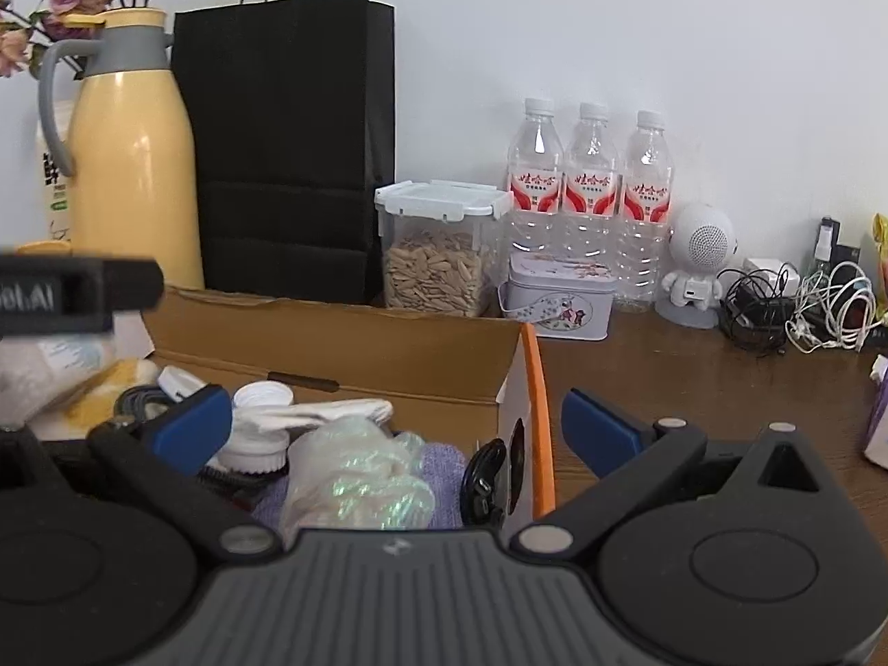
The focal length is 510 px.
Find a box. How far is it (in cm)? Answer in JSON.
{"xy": [441, 230], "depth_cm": 46.9}
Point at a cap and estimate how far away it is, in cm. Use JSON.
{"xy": [536, 107], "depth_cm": 51.7}
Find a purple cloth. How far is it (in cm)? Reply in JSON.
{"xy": [441, 463], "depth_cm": 25.3}
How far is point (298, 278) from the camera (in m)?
0.542
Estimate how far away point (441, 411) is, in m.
0.356
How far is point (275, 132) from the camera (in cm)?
50.9
